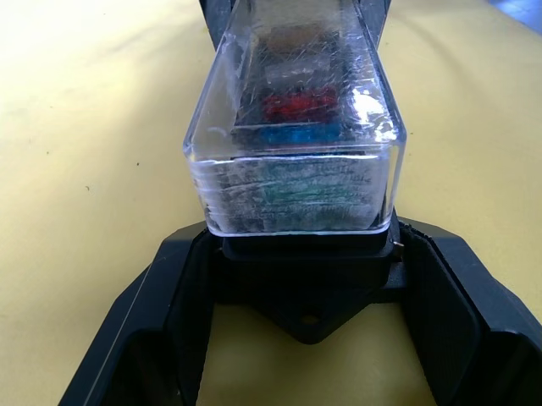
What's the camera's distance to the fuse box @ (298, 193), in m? Approximately 0.061 m.
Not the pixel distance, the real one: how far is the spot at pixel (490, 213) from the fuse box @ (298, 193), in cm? The distance is about 7.5 cm.
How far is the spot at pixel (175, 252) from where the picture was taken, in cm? It's roughly 7.1 cm from the lens.
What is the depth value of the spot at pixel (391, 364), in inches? About 3.1 in from the camera.
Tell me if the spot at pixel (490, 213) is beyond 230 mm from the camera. No.
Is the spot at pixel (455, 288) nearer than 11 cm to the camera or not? Yes.
